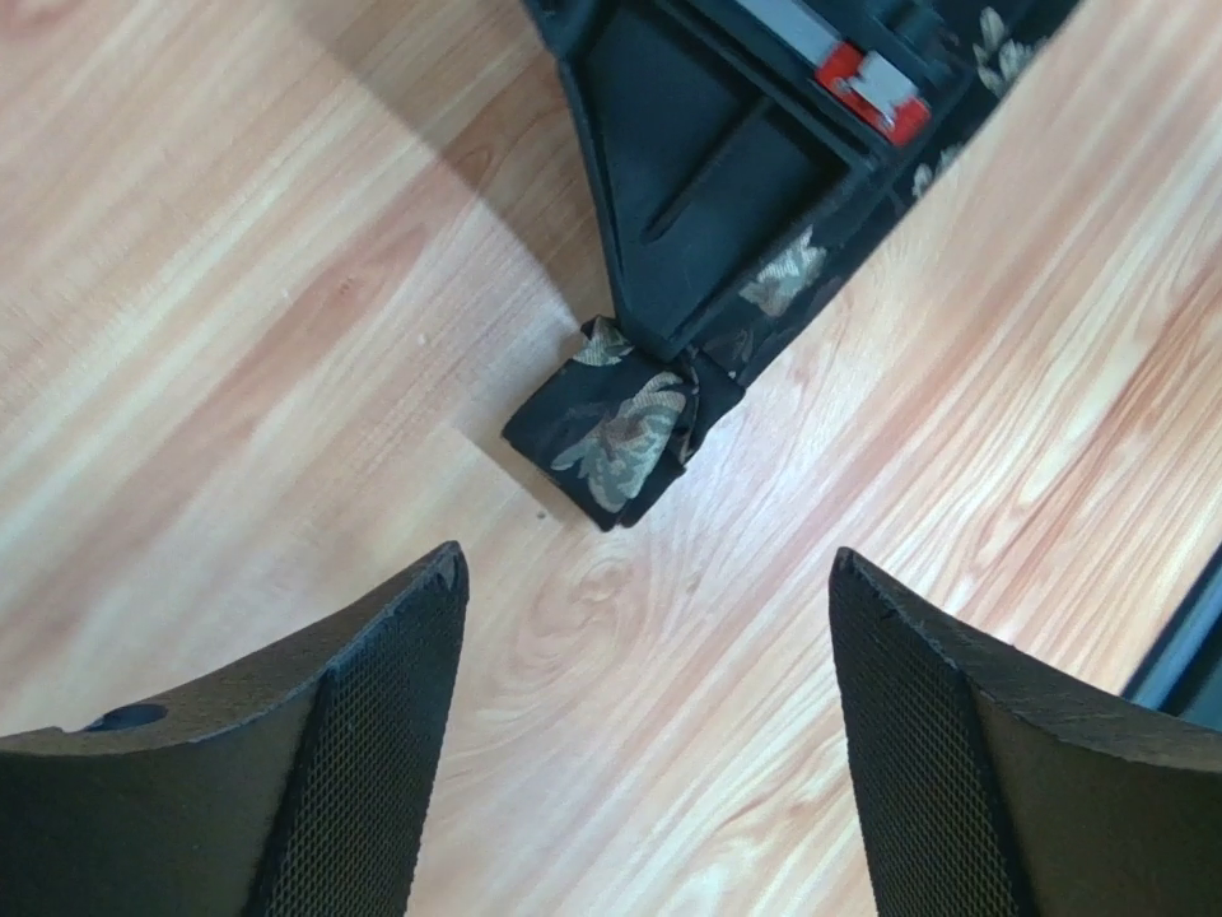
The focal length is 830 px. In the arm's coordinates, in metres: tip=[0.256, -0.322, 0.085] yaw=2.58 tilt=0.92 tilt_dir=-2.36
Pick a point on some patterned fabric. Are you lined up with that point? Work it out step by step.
Patterned fabric: at (614, 422)
Where the gripper would land if it went straight down: (566, 539)
Error right in the image: about 0.009 m
Error up in the image: about 0.031 m
Image right, in the arm's axes = (cos(yaw), sin(yaw)) = (cos(2.58), sin(2.58)) = (-0.846, 0.533)
Image up, in the arm's axes = (-sin(yaw), cos(yaw)) = (-0.533, -0.846)
Move = error right * image right + error up * image up = 0.009 * (-0.846, 0.533) + 0.031 * (-0.533, -0.846) = (-0.024, -0.021) m
New position = tip + move = (0.256, -0.322) + (-0.024, -0.021) = (0.232, -0.343) m
Distance to move = sqrt((-0.024)^2 + (-0.021)^2) = 0.032 m
Lined up (within 0.02 m)? 0.032 >= 0.02, so no
